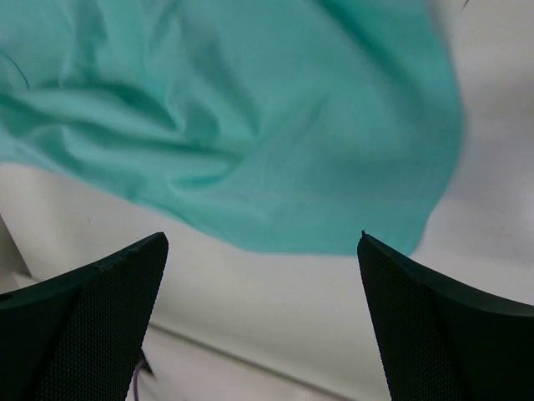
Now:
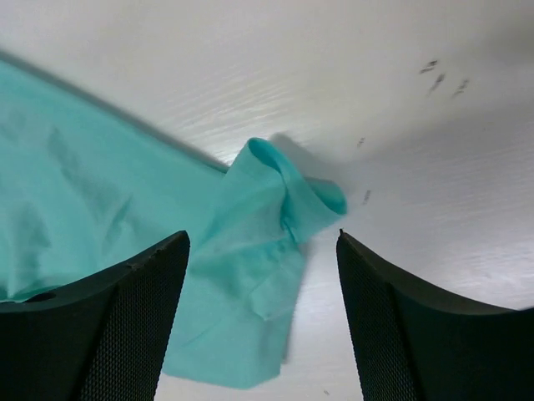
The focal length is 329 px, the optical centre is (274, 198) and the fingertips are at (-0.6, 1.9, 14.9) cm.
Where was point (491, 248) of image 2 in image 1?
out of view
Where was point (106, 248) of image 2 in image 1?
[153, 47]
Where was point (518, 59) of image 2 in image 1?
out of view
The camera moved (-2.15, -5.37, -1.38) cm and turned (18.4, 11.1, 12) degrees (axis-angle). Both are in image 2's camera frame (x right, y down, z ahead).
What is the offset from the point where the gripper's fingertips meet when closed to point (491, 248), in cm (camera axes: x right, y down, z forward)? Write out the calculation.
Same point in image 1: out of view, so can't triangulate
Depth by eye ≈ 20.8 cm
Right of the camera ≈ 13.9 cm
Down from the camera ≈ 3.2 cm
Offset = (right, down, depth) - fingertips = (13.9, 3.2, 20.8) - (-0.6, 1.9, 14.9) = (14.5, 1.3, 5.9) cm
Between the fingers? no
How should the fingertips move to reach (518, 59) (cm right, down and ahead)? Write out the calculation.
Same point in image 1: out of view, so can't triangulate
Depth by eye ≈ 18.6 cm
Right of the camera ≈ 14.0 cm
Down from the camera ≈ -7.9 cm
Offset = (right, down, depth) - fingertips = (14.0, -7.9, 18.6) - (-0.6, 1.9, 14.9) = (14.6, -9.8, 3.7) cm
Between the fingers? no
